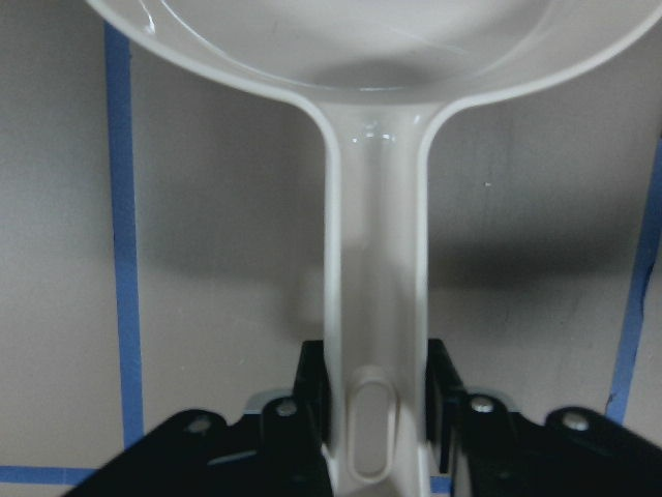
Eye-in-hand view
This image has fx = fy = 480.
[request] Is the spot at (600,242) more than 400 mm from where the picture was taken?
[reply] no
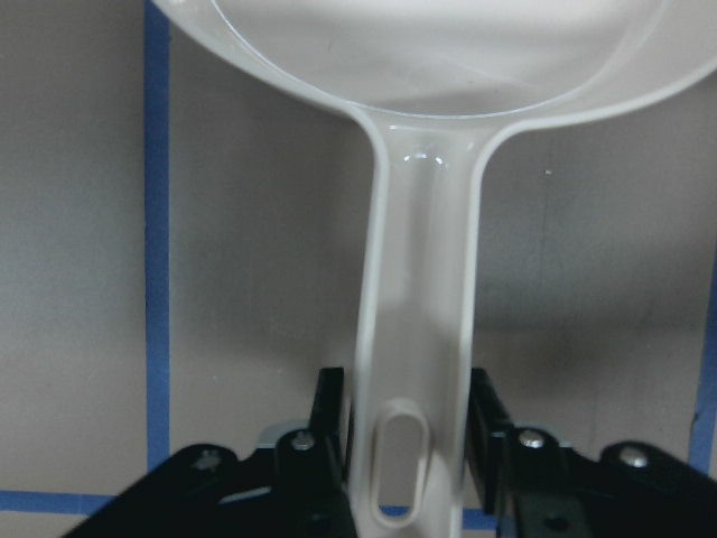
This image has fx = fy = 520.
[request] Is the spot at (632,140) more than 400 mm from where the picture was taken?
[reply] no
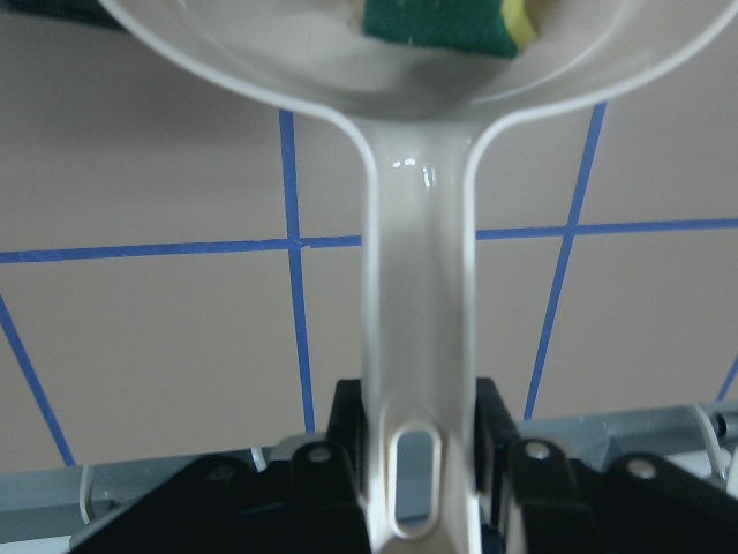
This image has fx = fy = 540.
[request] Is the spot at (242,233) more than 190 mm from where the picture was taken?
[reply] yes
